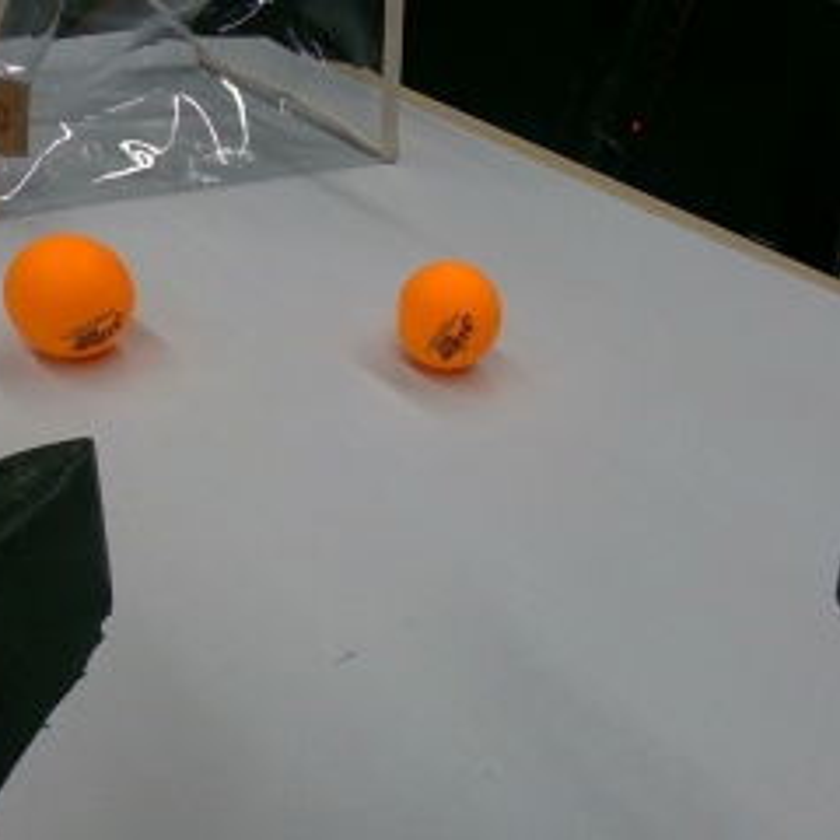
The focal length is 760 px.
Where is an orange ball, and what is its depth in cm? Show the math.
Location: (68, 288)
Endpoints: (70, 236), (70, 355)
Apparent size = 355 − 236 = 119 px
Physical size ≈ 3.8 cm
Distance = focal length × physical size / apparent size = 760 × 3.8 / 119 = 24.3 cm
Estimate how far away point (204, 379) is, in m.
0.263
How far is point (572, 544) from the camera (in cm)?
23.0
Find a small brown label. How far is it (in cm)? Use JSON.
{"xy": [5, 92], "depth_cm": 31.8}
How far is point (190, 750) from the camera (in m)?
0.160
